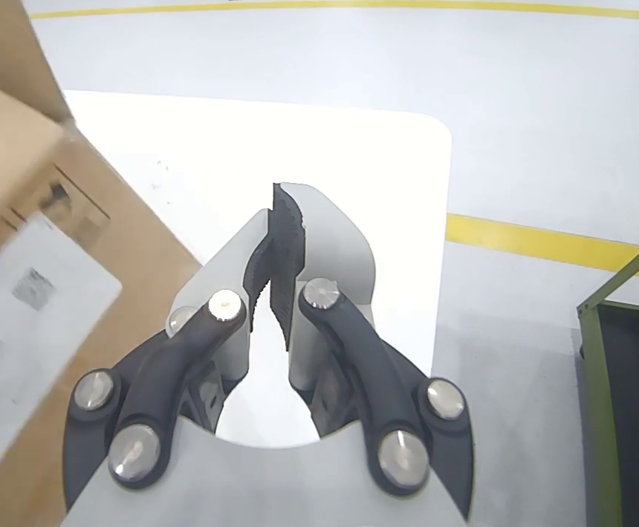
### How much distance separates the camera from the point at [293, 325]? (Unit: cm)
9 cm

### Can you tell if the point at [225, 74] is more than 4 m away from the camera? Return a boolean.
False

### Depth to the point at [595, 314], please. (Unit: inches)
33 in

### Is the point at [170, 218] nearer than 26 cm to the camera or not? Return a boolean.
False

